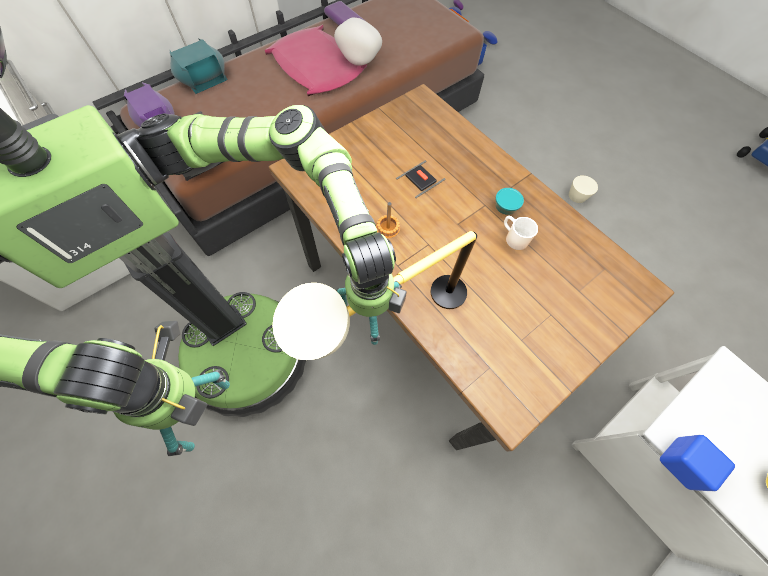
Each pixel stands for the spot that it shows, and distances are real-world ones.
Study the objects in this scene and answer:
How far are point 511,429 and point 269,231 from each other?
1742 millimetres

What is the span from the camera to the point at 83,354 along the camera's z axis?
0.386 metres

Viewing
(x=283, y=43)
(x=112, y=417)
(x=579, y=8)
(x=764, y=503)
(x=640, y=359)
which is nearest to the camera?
(x=764, y=503)

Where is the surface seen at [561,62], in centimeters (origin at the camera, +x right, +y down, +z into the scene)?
(138.9, -176.5, 301.8)

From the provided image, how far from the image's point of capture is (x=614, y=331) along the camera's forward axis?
4.034ft

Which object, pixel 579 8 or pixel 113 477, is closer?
pixel 113 477

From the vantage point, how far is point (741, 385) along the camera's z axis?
4.482ft

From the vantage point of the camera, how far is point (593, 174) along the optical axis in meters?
2.532

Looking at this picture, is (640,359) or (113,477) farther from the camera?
(640,359)

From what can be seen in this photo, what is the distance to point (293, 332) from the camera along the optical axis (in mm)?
704

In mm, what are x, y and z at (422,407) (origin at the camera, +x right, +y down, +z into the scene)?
(187, 579, 1870)

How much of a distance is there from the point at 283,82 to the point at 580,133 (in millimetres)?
2007

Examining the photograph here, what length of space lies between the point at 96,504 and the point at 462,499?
158.8 cm

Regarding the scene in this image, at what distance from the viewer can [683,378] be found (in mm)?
1961

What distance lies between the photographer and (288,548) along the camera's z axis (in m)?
1.612

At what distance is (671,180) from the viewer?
8.284 feet

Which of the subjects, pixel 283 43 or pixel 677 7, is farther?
pixel 677 7

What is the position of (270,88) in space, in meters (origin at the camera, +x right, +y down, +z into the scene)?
(-0.614, -1.079, 2.086)

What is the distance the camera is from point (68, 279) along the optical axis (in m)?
0.796

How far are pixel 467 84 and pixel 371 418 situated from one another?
86.37 inches

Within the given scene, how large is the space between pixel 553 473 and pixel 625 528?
1.142 ft

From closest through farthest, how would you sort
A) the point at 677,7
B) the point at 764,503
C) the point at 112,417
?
1. the point at 764,503
2. the point at 112,417
3. the point at 677,7

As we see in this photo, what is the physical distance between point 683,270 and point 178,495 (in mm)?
2873
